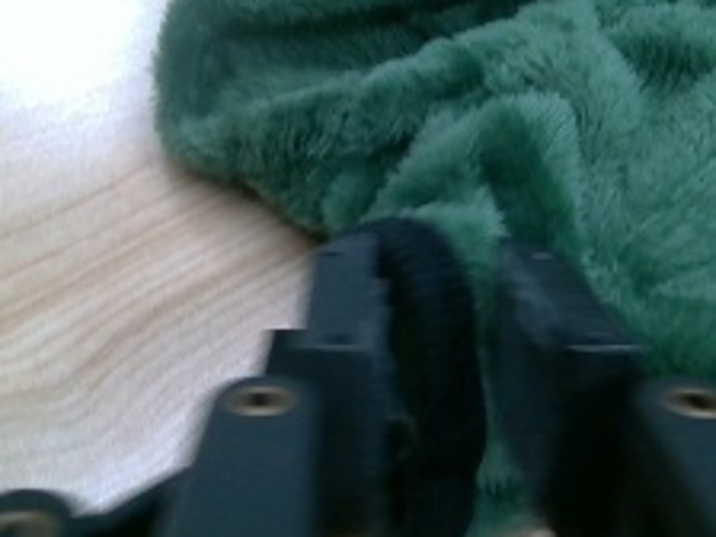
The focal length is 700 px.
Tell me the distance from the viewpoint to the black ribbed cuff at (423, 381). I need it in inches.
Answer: It's 3.5 in away.
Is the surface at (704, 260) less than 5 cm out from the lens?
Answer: no
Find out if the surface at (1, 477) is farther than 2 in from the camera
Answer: yes
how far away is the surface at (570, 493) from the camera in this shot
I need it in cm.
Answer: The surface at (570, 493) sits about 7.6 cm away.
